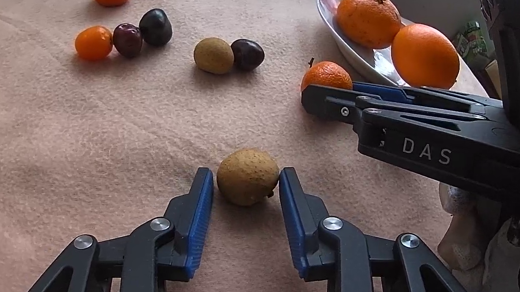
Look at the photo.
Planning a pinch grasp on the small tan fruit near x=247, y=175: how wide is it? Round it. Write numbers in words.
Three centimetres.

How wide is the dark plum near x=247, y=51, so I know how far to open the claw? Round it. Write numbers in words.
Two centimetres.

